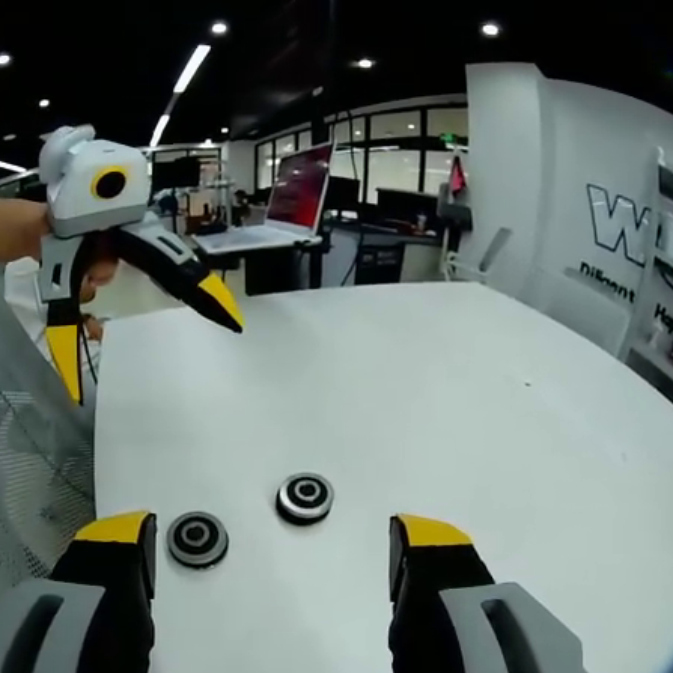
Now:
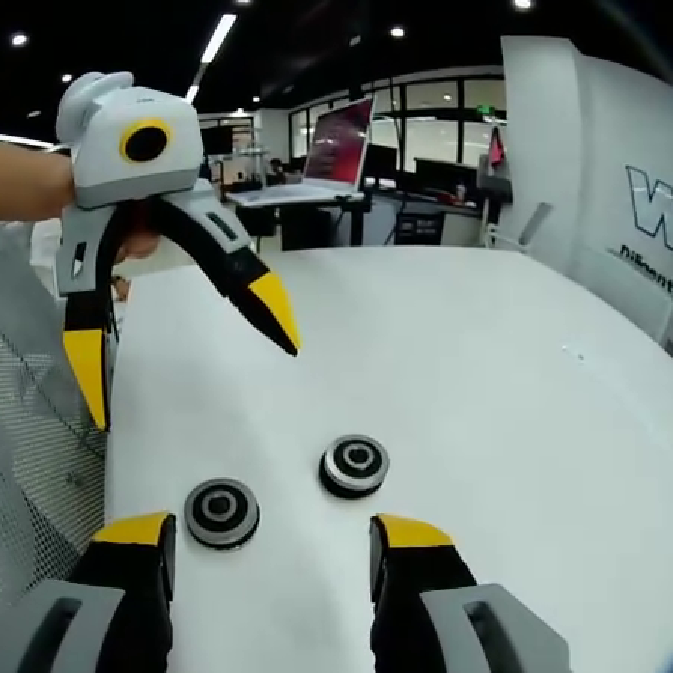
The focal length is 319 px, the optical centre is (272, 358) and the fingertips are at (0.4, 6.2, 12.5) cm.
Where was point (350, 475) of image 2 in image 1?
[301, 506]
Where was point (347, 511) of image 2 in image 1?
[300, 536]
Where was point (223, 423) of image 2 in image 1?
[192, 462]
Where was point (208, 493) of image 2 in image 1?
[186, 523]
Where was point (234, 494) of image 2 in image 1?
[206, 524]
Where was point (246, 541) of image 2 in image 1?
[218, 561]
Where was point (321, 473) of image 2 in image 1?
[277, 505]
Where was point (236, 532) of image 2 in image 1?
[210, 554]
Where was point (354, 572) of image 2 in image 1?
[310, 586]
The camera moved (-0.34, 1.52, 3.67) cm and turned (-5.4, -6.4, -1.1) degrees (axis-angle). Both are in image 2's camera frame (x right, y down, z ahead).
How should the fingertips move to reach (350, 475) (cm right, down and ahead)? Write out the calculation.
Match in image 1: (301, 506)
Lens distortion: too large to triangulate
Depth by eye: about 17.9 cm
Right of the camera: about 4.7 cm
Down from the camera: about 7.0 cm
From the fingertips = (right, down, depth) - fingertips = (4.7, 7.0, 17.9) - (0.4, 6.2, 12.5) = (4.3, 0.8, 5.4) cm
Would the fingertips close on that exact spot? no
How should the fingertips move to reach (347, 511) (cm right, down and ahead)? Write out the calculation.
Match in image 1: (300, 536)
Lens distortion: too large to triangulate
Depth by eye: about 17.6 cm
Right of the camera: about 4.6 cm
Down from the camera: about 9.4 cm
From the fingertips = (right, down, depth) - fingertips = (4.6, 9.4, 17.6) - (0.4, 6.2, 12.5) = (4.2, 3.2, 5.1) cm
Would the fingertips close on that exact spot? no
